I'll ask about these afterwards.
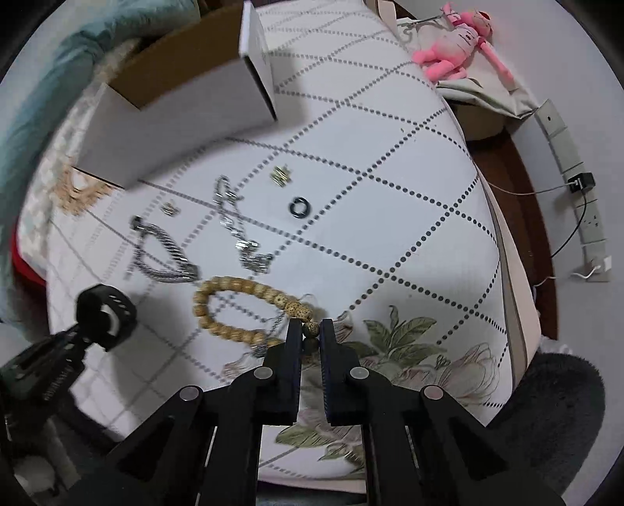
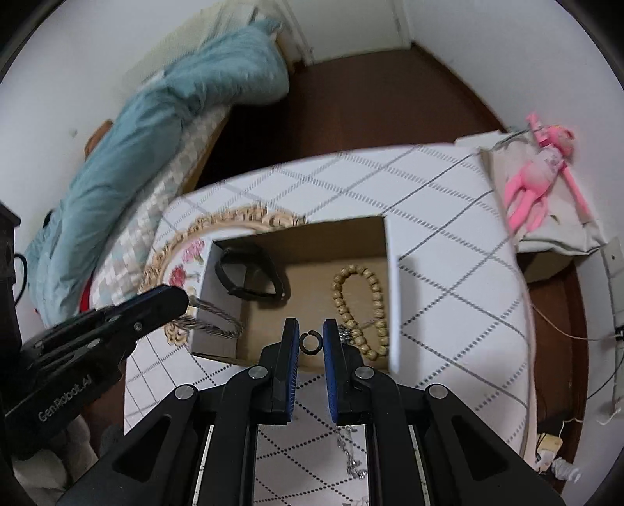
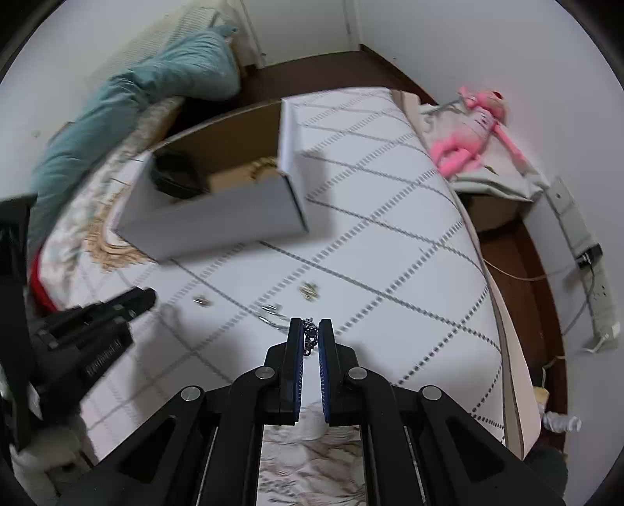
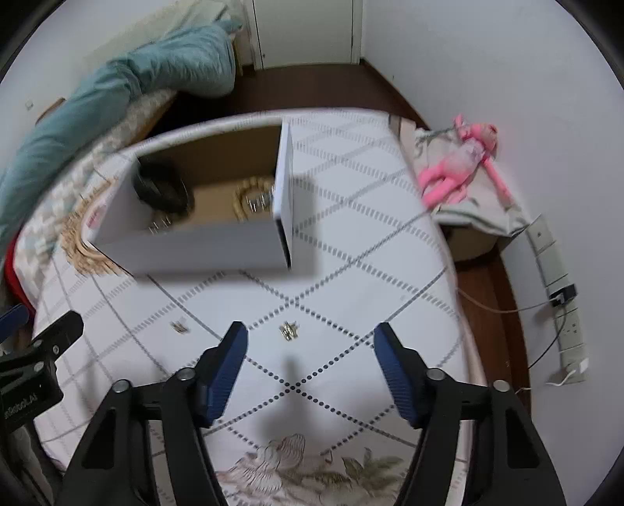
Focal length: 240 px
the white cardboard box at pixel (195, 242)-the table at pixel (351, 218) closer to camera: white cardboard box
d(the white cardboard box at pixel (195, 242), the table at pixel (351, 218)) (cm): 14
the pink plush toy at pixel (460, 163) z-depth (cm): 55
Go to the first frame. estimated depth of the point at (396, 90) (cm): 15
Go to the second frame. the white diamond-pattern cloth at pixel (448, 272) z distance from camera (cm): 21
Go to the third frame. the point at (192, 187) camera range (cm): 23
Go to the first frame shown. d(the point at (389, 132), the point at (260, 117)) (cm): 10
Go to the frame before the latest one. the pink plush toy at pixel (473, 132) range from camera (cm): 48
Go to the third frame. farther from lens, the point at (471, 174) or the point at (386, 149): point at (471, 174)
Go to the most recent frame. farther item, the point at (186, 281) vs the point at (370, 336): point at (186, 281)
